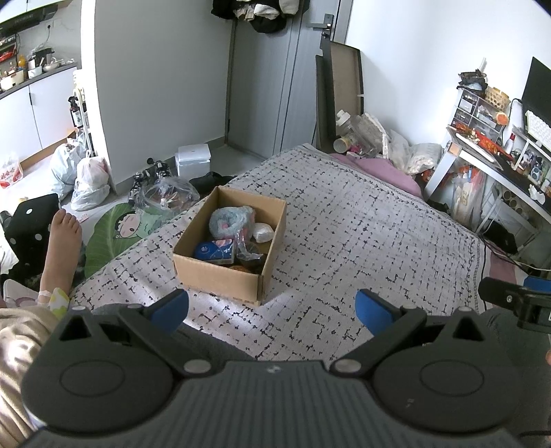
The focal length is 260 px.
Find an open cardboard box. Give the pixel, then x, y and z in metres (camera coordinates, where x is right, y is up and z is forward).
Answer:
[220, 276], at (-0.081, -0.071, 0.385)

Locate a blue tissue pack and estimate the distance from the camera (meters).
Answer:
(215, 250), 0.453 meters

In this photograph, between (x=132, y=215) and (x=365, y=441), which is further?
(x=132, y=215)

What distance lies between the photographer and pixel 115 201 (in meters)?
1.242

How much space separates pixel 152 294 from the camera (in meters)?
0.416

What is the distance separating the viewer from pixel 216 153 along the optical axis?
1736mm

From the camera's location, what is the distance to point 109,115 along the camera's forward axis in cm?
101.3

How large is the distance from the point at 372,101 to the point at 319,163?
0.615 meters

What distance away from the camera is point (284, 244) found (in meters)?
0.550

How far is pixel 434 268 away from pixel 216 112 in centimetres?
162.5

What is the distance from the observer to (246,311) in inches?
16.88

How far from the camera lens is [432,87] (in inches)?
33.76

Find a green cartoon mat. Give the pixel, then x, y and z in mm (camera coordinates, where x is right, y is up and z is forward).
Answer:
(117, 231), at (-764, -4, 1095)

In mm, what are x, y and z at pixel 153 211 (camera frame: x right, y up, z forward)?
(-596, 94, 1186)

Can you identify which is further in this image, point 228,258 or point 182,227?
point 182,227

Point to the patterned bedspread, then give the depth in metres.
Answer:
[361,241], 0.576 metres

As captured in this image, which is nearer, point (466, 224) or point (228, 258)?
point (228, 258)

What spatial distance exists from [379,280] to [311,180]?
36.4 cm

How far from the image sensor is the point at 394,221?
64.1cm

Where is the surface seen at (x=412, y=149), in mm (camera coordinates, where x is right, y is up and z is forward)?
(608, 354, 962)

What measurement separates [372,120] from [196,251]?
0.788m
